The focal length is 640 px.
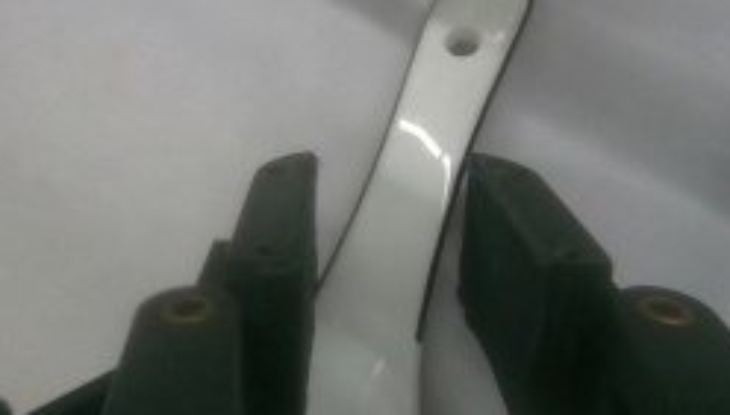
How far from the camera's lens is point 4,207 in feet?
0.415

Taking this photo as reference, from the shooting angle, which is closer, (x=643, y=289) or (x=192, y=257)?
(x=643, y=289)

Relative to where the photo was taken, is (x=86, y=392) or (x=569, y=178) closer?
(x=86, y=392)

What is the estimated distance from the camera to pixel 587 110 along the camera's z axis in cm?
11.7

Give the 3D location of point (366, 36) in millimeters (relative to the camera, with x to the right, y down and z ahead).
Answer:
(0, -34, 125)

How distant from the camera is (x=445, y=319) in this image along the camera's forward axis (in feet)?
0.370

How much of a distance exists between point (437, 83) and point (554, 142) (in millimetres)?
24

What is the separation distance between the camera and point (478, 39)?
11.8cm

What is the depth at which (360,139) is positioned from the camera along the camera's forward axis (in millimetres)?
121

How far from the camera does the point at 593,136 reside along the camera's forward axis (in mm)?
116

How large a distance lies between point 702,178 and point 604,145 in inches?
0.66

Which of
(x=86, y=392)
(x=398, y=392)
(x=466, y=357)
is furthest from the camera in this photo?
(x=466, y=357)

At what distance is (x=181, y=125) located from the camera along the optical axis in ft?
0.412

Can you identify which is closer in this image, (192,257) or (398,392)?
(398,392)

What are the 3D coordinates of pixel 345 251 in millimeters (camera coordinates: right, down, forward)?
(-3, 7, 101)

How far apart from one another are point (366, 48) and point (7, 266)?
0.083 meters

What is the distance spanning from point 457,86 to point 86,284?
7.9 cm

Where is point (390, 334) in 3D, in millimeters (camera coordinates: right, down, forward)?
(3, 17, 89)

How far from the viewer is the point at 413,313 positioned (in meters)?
0.090

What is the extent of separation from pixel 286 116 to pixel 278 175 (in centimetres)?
3.6

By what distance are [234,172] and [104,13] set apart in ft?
0.156

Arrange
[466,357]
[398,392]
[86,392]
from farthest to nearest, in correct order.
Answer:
[466,357]
[398,392]
[86,392]

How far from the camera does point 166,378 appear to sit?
5.8 cm
